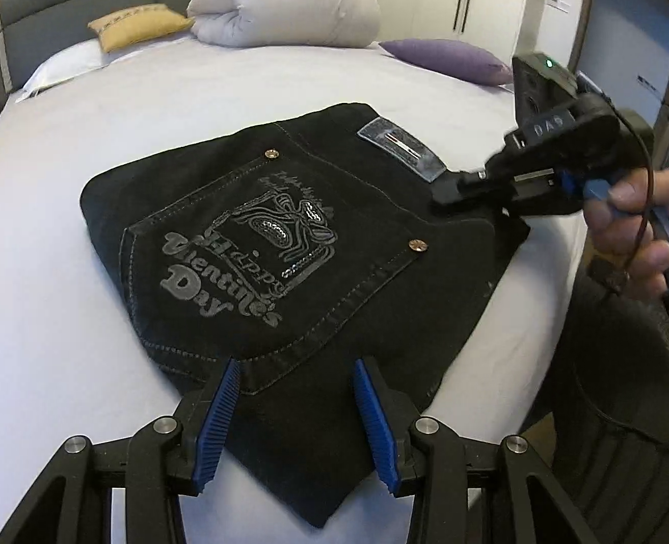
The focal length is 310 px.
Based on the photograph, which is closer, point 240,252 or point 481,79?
point 240,252

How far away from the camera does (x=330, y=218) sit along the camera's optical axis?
0.693ft

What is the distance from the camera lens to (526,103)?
0.183 m

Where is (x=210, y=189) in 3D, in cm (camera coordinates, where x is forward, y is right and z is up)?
(20.7, -8.7, 5.9)

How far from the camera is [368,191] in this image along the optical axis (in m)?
0.238

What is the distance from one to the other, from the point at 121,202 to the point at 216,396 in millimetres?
175

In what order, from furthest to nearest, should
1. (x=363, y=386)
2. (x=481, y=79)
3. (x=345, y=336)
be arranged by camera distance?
1. (x=481, y=79)
2. (x=345, y=336)
3. (x=363, y=386)

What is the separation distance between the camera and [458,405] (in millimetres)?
140

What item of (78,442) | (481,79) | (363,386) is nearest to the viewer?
(78,442)

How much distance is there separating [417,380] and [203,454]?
11.0 cm

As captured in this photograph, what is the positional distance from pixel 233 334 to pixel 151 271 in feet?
0.201

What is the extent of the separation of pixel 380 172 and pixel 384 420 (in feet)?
0.709

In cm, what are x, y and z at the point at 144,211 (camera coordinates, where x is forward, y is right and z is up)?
(18.7, -12.8, 4.3)

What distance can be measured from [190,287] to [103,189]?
0.131m

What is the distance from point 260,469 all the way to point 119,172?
0.789 ft

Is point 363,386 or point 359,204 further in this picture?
point 359,204

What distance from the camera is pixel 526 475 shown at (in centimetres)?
5.7

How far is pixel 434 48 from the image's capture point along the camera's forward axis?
805mm

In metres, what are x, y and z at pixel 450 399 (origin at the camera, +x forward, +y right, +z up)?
(0.143, 0.059, -0.063)

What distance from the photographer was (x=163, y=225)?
175mm

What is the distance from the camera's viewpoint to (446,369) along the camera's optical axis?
15.7 cm

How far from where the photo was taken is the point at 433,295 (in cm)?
18.4

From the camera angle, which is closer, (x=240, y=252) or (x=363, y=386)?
(x=363, y=386)
